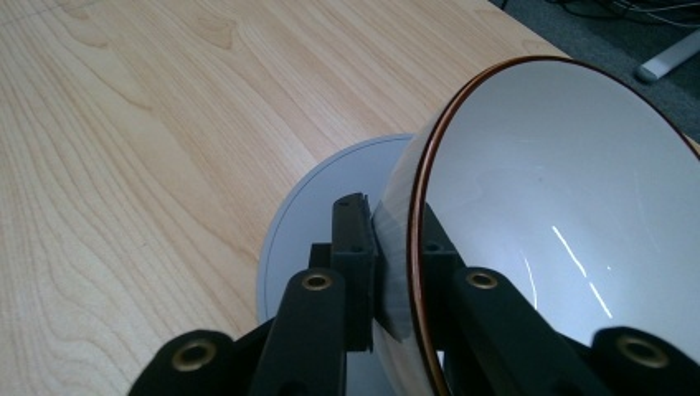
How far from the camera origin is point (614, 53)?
1410 millimetres

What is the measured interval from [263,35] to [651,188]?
0.23 metres

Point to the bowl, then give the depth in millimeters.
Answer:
(562, 215), 136 millimeters

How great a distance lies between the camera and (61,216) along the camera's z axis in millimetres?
171

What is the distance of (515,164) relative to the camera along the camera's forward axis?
0.13m

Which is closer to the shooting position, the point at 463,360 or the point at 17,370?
the point at 463,360

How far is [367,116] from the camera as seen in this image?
0.21 m

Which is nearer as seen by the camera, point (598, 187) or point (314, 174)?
point (598, 187)

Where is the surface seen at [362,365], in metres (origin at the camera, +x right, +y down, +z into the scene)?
(0.005, 0.067, 0.143)

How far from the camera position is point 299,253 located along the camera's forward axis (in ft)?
0.54

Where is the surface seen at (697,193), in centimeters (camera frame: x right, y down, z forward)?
(9.8, -0.1, 10.1)

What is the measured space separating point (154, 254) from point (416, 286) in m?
0.14

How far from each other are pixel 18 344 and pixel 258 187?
0.379 feet

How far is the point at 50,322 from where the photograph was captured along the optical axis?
14.9 centimetres

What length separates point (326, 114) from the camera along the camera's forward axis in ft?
0.70

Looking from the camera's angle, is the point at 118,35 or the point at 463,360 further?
the point at 118,35

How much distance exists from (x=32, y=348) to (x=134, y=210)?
6.7 cm

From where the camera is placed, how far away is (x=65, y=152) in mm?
188

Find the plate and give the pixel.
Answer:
(331, 198)
